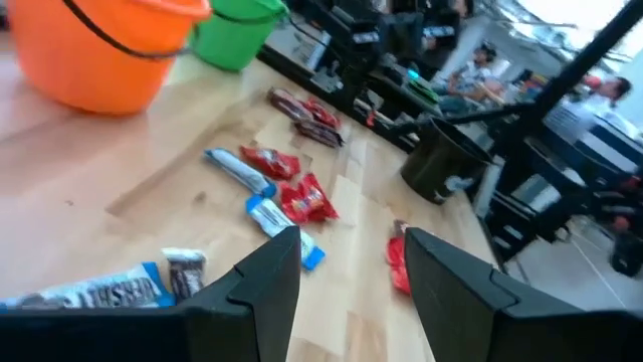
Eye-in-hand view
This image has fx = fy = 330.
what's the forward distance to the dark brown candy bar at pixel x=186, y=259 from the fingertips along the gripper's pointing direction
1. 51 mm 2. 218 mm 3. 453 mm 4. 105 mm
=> 4. 105 mm
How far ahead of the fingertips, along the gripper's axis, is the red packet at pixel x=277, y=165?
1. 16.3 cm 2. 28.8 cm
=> 2. 28.8 cm
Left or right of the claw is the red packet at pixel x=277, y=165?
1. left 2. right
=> 1. left
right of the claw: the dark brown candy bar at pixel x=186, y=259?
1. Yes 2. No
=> 2. No
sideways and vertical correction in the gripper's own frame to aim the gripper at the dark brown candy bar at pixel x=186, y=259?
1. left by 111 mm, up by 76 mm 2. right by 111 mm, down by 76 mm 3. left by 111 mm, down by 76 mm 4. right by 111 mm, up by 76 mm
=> 3. left by 111 mm, down by 76 mm
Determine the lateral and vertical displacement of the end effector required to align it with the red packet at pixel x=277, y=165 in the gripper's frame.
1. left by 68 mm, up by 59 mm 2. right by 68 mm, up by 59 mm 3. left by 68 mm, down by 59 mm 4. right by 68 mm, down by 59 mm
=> 3. left by 68 mm, down by 59 mm
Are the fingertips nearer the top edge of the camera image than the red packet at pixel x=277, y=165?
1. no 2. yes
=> 1. no
